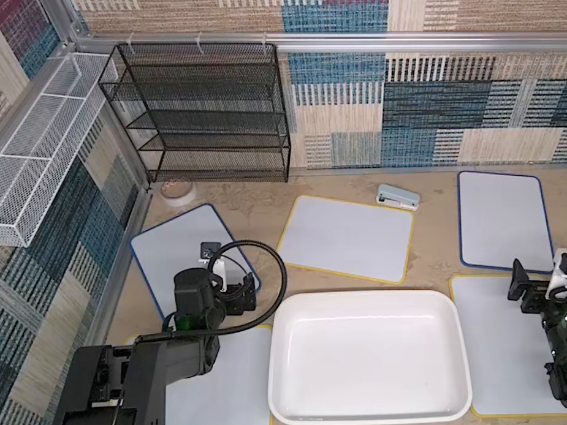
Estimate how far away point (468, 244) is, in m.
1.07
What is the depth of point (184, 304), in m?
0.73
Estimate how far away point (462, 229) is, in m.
1.11
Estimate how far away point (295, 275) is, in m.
1.04
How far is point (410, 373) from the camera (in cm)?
88.0
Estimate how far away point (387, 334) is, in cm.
93.3
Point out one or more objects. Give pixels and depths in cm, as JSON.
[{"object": "white plastic storage box", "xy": [372, 358], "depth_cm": 89.9}, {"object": "tape roll", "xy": [174, 188], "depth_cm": 119.9}]
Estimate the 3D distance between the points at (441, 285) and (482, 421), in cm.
28.6
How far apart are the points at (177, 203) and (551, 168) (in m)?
1.00
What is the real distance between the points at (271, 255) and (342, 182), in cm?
45.5
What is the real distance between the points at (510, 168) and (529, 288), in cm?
53.7
